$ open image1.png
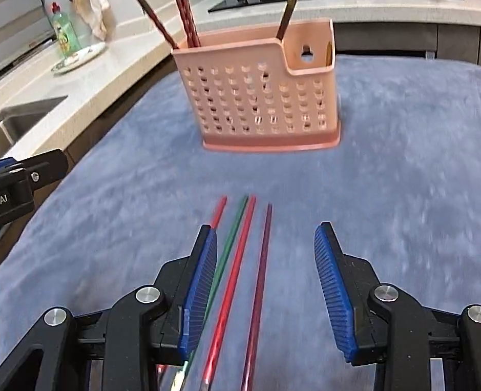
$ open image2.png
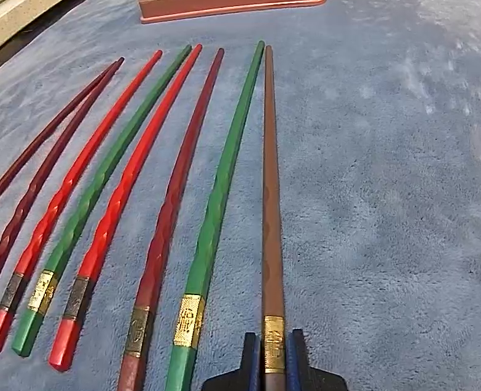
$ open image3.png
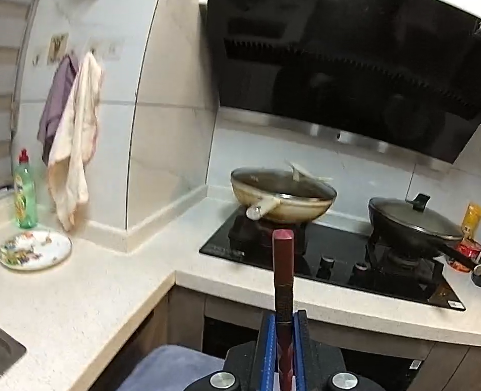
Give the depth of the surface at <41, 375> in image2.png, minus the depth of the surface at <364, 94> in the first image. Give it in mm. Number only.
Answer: -319
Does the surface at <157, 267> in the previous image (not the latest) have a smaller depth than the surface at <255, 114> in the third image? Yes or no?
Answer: Yes.
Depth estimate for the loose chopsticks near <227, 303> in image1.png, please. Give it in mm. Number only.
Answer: 268
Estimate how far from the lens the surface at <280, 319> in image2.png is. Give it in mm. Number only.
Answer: 125
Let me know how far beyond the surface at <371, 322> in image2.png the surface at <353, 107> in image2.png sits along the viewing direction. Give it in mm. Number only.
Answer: 79
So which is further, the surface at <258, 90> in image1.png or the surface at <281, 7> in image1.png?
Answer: surface at <281, 7> in image1.png
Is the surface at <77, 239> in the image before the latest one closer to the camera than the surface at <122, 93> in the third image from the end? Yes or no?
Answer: Yes.
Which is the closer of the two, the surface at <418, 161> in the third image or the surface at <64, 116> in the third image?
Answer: surface at <64, 116> in the third image
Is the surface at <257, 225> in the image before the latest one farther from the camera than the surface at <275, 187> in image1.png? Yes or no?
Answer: No.
